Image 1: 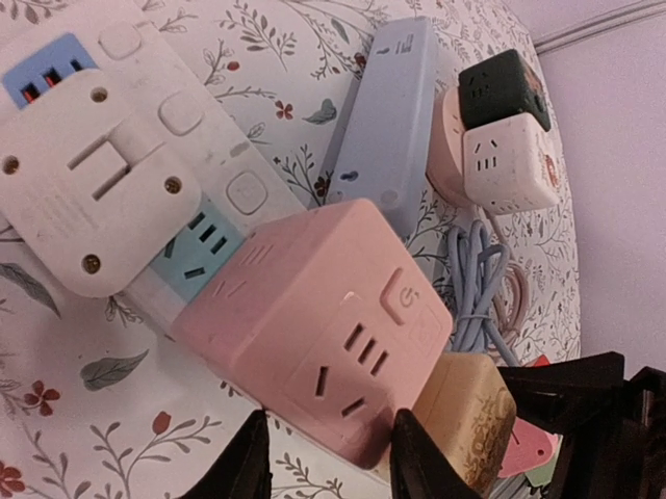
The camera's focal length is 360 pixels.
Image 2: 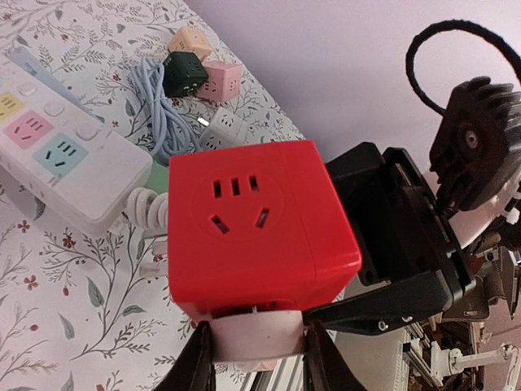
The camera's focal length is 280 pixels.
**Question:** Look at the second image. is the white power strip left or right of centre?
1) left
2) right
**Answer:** 1

